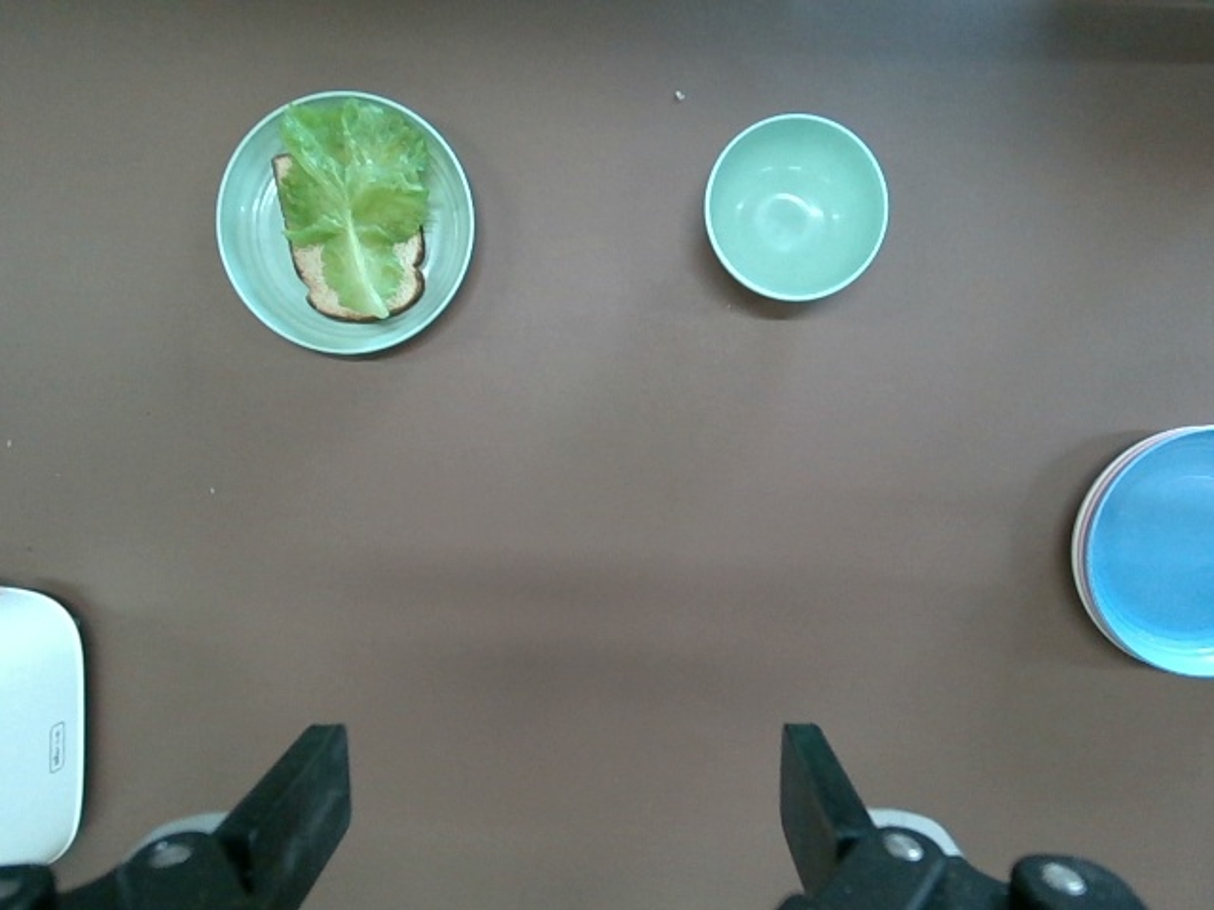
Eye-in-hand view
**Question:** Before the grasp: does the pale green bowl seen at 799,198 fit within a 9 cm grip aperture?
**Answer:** no

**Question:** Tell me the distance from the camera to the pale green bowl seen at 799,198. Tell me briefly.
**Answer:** The depth is 57.0 cm.

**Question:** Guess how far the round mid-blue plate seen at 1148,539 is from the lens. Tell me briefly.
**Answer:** I'd say 59.2 cm.

